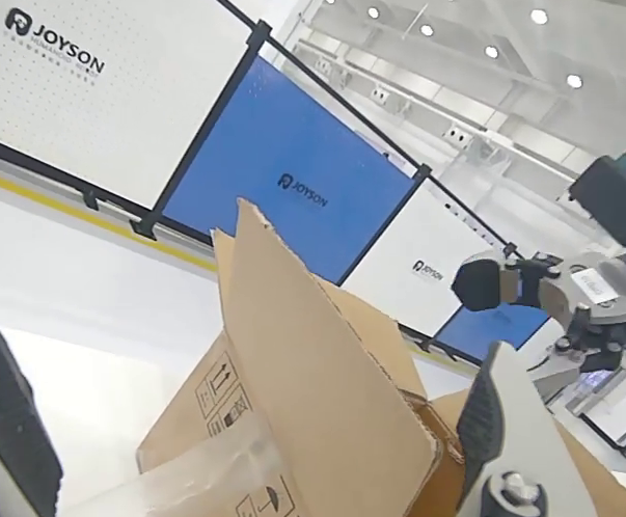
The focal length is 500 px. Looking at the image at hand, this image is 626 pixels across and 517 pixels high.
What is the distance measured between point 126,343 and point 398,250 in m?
2.354

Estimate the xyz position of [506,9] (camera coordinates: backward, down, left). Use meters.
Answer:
(-9.214, -4.153, -3.197)

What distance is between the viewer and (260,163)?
2.724 m

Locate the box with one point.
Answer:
(294, 399)

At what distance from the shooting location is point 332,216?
3.177 m

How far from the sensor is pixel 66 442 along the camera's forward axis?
39.8 centimetres

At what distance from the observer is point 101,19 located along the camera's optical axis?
2005mm

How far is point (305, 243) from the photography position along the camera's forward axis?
318.4 cm

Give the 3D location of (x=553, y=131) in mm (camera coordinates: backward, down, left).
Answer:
(-9553, -2199, -4184)

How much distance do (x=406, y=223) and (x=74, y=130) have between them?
86.20 inches

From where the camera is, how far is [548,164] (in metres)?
9.203

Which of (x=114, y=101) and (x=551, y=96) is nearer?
(x=114, y=101)

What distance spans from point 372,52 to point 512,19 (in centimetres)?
240.3

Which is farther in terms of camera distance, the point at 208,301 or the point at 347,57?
the point at 347,57

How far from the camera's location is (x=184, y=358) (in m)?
1.833

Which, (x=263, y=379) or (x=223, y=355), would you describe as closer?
(x=263, y=379)

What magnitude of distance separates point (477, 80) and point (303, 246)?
8.038m

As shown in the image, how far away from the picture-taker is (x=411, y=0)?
392.75 inches
